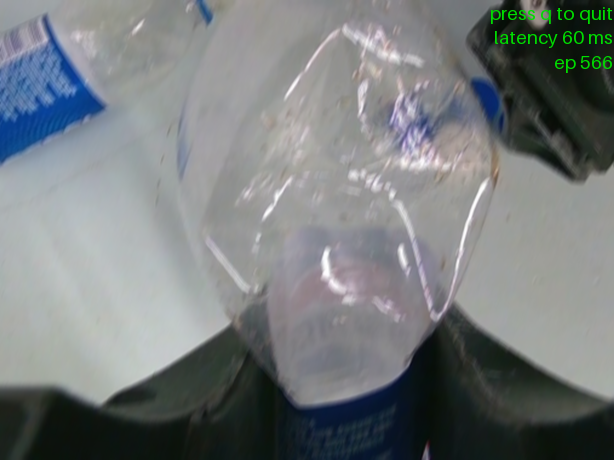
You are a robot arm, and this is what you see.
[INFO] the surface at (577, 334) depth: 317 millimeters
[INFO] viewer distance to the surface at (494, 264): 324 millimeters
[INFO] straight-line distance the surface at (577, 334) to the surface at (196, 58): 304 millimeters
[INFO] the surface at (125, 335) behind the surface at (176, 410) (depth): 262 millimeters
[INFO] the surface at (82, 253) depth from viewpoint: 332 millimeters
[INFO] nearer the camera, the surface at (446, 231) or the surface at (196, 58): the surface at (446, 231)
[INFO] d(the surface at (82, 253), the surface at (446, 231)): 288 millimeters
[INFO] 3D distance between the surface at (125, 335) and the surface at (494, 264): 233 millimeters
